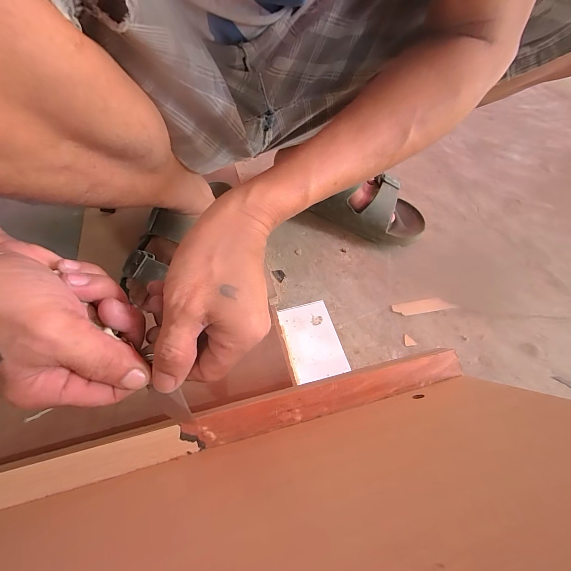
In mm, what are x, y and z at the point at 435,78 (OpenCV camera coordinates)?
(103, -143, 202)

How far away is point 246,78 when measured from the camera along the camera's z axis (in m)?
0.30

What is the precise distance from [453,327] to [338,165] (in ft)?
1.02

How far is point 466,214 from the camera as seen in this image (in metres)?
0.54

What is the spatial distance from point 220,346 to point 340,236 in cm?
37.7

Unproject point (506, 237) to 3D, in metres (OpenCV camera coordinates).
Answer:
(0.376, -0.082, 0.500)

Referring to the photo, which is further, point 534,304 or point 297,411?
point 534,304

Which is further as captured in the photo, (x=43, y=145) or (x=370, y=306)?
(x=370, y=306)

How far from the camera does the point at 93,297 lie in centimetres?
18.2

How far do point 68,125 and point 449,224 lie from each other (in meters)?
0.55

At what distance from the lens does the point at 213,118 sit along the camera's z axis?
26.1 centimetres

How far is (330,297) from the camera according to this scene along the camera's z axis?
0.44 meters

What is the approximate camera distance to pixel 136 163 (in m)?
0.22

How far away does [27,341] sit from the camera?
142 mm

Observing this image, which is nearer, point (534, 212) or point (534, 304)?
point (534, 304)

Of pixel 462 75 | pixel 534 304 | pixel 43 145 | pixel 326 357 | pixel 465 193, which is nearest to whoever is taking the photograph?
pixel 43 145

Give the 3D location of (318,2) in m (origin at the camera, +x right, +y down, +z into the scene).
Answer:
(0.033, -0.291, 0.302)

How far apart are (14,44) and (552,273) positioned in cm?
62.1

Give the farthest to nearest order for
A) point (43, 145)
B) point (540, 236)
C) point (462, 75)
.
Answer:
point (540, 236) > point (462, 75) > point (43, 145)

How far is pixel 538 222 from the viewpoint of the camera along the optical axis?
0.52 m

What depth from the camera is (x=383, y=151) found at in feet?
0.70

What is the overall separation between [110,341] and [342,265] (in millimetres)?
367

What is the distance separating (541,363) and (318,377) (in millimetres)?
290
